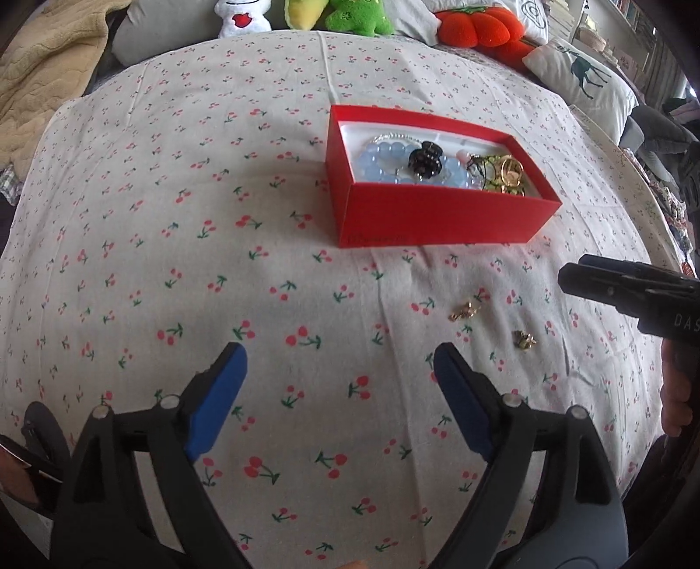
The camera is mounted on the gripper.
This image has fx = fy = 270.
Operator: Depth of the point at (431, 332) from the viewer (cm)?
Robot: 15.2 cm.
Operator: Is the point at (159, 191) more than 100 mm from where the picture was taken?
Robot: Yes.
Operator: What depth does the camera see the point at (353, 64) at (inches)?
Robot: 11.8 in.
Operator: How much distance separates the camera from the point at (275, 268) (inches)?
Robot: 6.2 in.
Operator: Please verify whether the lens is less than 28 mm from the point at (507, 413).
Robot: No.
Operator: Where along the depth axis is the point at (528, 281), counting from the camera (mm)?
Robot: 176 mm.
